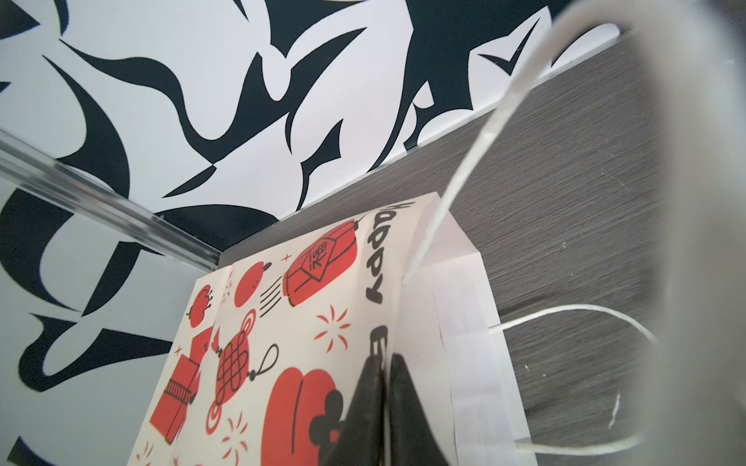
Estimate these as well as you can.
gap between jaw tips and the paper bag @ (309,311)?
[1] 61 millimeters
[2] 99 millimeters
-> 1
